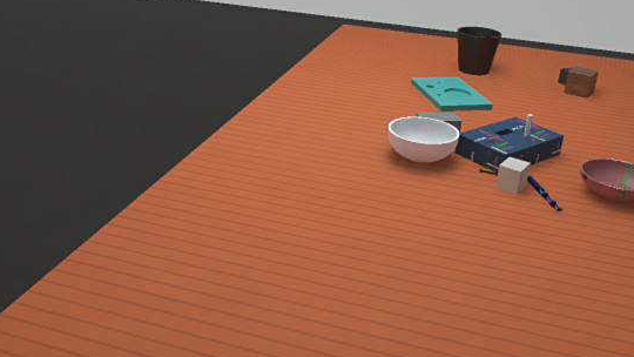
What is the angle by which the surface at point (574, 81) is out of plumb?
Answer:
0 degrees
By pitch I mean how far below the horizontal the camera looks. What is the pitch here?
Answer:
26 degrees
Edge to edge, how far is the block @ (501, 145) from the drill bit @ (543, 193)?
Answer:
2.7 centimeters
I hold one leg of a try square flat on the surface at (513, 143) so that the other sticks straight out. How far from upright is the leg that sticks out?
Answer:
0 degrees
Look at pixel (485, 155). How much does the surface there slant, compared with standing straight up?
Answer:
0 degrees
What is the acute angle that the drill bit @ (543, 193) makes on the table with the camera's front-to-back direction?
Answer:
11 degrees
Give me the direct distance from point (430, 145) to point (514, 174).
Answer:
11.1 centimeters
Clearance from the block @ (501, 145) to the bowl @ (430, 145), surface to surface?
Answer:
0.7 centimeters
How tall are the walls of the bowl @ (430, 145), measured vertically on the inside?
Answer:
3.7 centimeters
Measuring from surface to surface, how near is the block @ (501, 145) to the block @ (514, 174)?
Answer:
0.9 centimeters
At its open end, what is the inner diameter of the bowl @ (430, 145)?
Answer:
9.0 centimeters
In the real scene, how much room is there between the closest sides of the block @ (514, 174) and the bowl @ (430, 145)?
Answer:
6.9 centimeters
